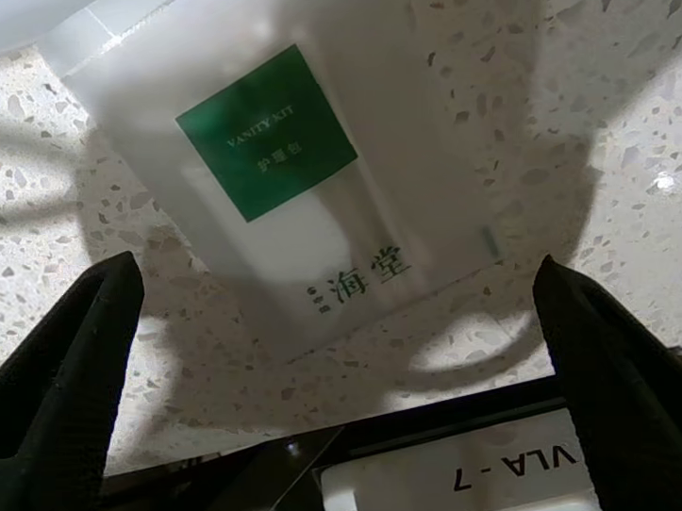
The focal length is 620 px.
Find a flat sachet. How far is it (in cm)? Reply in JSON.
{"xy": [291, 180], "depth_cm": 14.1}
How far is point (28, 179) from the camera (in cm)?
13.9
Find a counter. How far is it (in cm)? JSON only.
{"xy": [675, 152], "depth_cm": 14.2}
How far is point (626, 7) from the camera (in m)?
0.122
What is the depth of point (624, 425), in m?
0.103
